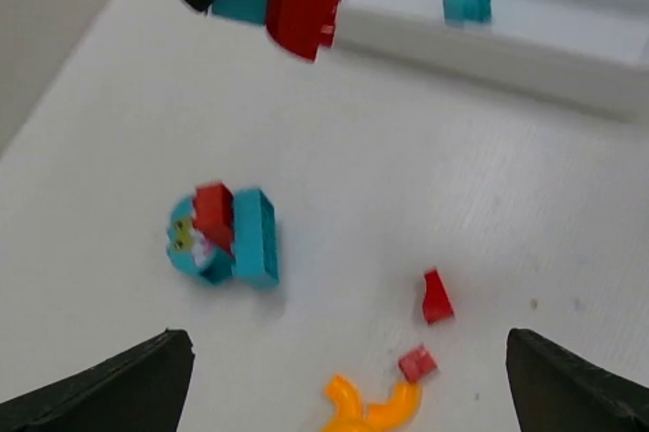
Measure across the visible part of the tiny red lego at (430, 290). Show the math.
Actual span ≈ 3.3 cm
Edges: (425, 273), (440, 319)
Span in the image = sqrt((440 - 425)^2 + (319 - 273)^2) = 48 px
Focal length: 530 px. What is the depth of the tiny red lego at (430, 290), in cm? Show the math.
Depth = focal length * actual span / span in the image = 530 * 3.3 / 48 = 36.4 cm
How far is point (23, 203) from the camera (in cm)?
46.6
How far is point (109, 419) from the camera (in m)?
0.106
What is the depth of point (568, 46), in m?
0.388
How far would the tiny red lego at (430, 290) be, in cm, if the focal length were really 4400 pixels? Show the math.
Depth = focal length * actual span / span in the image = 4400 * 3.3 / 48 = 302.5 cm
